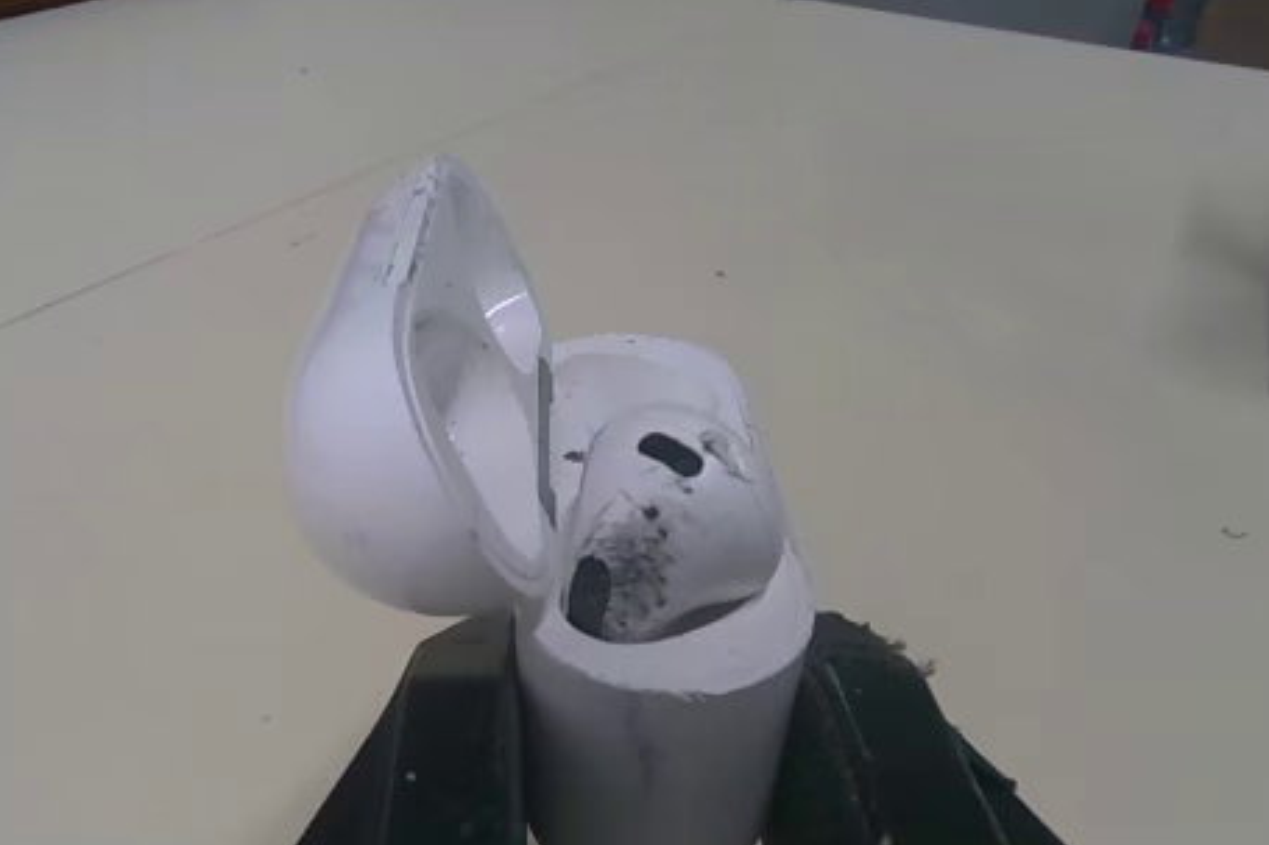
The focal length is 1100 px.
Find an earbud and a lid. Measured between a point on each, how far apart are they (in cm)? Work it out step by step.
Earbud: pixel (676, 525), depth: about 7.1 cm
Lid: pixel (472, 389), depth: about 8.0 cm
Offset across the image: about 1.7 cm
Depth offset = 8.0 - 7.1 = 0.9 cm
Distance = sqrt(offset across the image^2 + depth offset^2) = sqrt(1.7^2 + 0.9^2) = 1.9 cm
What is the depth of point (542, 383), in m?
0.08
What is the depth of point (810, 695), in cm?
7.3
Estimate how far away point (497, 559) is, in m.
0.07
